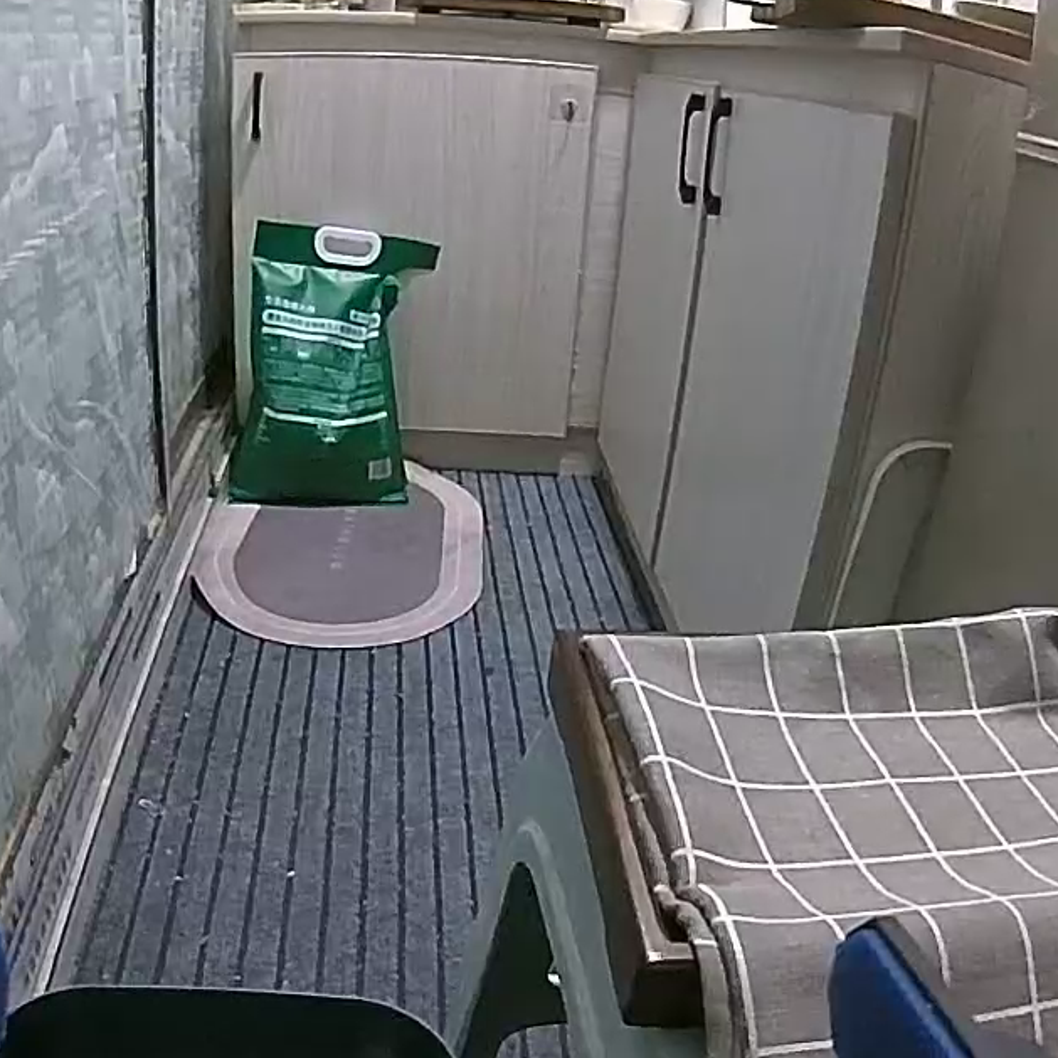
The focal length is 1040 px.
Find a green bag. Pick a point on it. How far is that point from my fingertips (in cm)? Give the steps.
Where the fingertips would meet: at (407, 898), depth ≈ 13.1 cm
Green bag: at (320, 436), depth ≈ 148.6 cm
Forward = object depth - fingertip depth = 148.6 - 13.1 = 135.5 cm
Right of the fingertips ≈ -12.9 cm
Down from the fingertips ≈ -31.5 cm
Total distance = √(forward² + right² + down²) = √(135.5² + (-12.9)² + (-31.5)²) = 139.7 cm
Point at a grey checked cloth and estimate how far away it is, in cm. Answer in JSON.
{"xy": [1021, 793], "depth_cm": 34.8}
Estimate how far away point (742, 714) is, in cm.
38.1
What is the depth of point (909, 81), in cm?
58.7
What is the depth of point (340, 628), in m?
1.259
